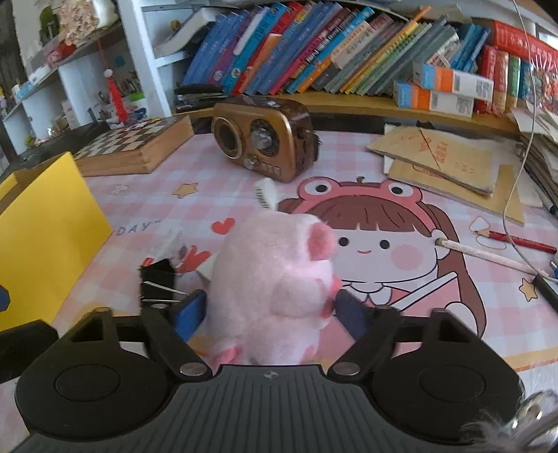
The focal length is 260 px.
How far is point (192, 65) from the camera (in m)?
0.462
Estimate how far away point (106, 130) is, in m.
0.568
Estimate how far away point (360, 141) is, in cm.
36.1
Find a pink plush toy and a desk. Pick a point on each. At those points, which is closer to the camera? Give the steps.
Pink plush toy: at (274, 278), depth ≈ 11.6 cm
Desk: at (421, 299), depth ≈ 17.0 cm
Depths: 11.6 < 17.0
Closer: pink plush toy
